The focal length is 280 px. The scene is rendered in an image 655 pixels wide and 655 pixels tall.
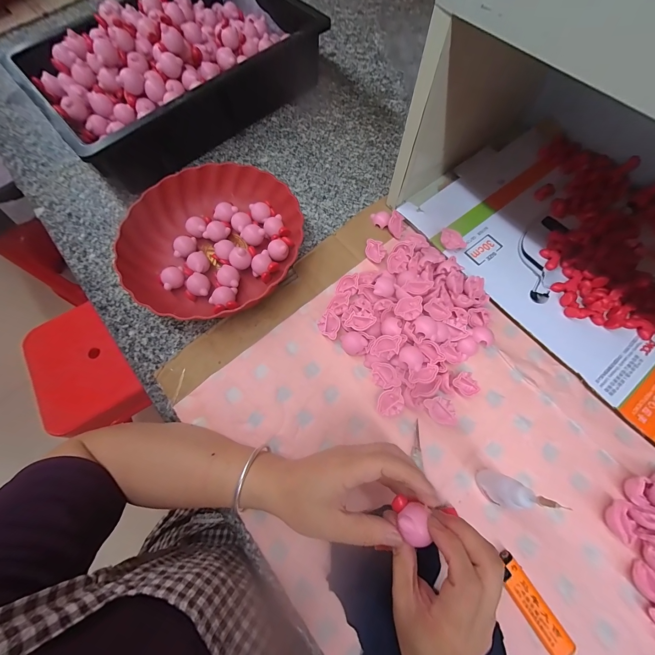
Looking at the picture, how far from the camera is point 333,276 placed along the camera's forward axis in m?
0.389

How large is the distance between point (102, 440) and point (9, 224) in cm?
85.8

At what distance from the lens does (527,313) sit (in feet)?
1.153

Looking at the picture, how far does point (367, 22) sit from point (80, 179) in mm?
651

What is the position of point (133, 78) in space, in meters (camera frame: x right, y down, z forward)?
(-0.271, -0.349, 0.392)

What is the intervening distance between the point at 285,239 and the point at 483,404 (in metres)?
0.331

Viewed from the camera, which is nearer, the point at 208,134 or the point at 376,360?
the point at 376,360

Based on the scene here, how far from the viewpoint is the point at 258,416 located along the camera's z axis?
32.9 centimetres

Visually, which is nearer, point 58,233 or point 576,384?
point 576,384

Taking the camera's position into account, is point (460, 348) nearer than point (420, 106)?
No

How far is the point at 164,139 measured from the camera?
0.411 meters

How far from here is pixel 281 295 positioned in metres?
0.387

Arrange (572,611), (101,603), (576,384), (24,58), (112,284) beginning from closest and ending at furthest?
(101,603) → (572,611) → (576,384) → (112,284) → (24,58)

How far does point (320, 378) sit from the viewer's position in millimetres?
344

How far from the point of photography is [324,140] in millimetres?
487

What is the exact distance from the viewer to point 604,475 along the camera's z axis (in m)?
0.297

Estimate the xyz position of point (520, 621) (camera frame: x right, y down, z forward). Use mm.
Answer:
(178, 271, 259)

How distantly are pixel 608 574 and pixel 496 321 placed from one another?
0.881 ft

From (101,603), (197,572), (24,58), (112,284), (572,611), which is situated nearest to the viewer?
(101,603)

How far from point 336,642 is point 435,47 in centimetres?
54.0

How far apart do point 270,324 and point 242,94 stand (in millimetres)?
398

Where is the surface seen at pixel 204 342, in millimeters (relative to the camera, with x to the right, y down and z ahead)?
(-158, 19, 362)

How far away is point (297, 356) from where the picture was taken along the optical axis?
351mm
